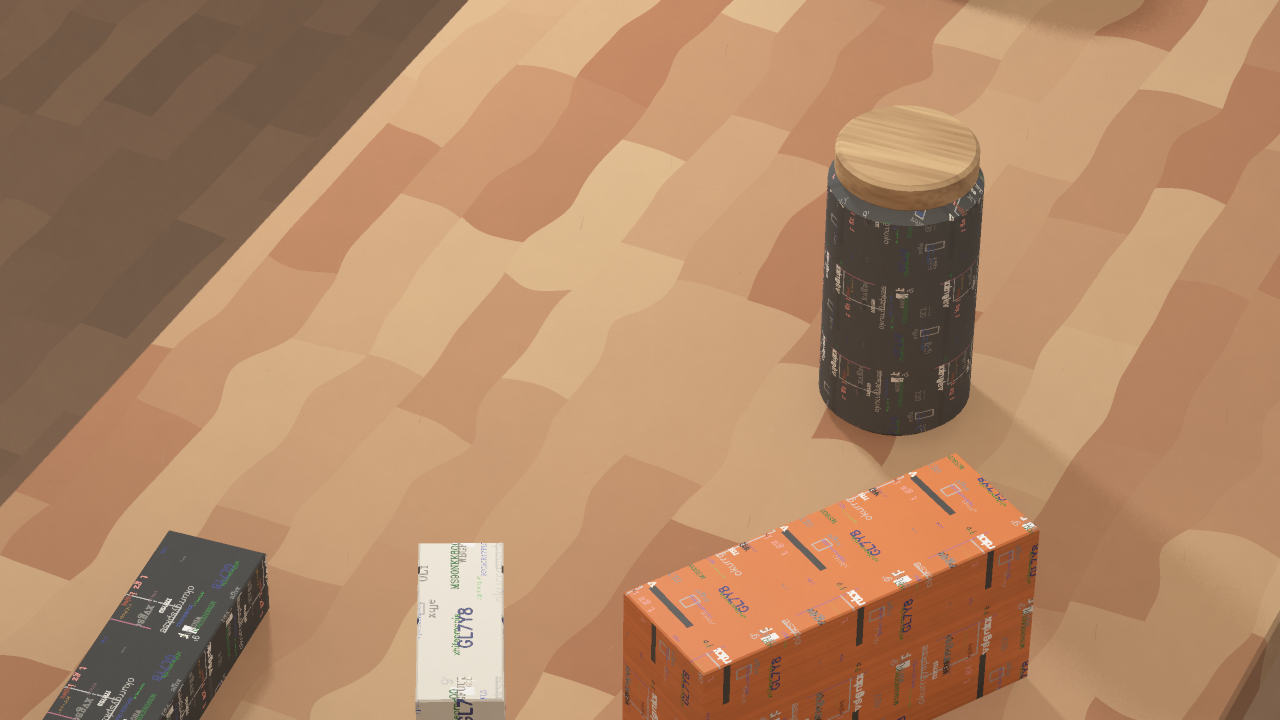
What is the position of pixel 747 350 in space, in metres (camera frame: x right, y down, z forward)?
(0.054, -0.005, 2.234)

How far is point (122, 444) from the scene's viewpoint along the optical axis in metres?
2.17

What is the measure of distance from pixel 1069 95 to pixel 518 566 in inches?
19.01

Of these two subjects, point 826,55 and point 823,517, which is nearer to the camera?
point 823,517

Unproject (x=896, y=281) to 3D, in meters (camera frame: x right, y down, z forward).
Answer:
(0.121, -0.037, 2.116)

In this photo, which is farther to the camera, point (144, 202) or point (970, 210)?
point (144, 202)

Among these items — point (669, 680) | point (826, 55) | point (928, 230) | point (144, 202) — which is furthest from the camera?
point (144, 202)

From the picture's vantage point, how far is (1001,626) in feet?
6.61

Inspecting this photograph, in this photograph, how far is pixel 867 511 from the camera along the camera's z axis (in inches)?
78.72

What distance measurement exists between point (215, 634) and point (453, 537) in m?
0.15

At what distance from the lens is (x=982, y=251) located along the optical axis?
2.30m

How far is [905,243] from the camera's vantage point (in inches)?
82.75

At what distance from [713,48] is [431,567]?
0.67 metres

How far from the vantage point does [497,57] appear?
95.77 inches

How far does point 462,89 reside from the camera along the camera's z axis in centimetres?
240.9

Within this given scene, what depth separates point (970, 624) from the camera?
200.1 cm

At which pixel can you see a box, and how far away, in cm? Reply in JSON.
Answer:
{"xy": [844, 611], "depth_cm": 194.7}

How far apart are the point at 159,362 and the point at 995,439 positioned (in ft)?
1.36
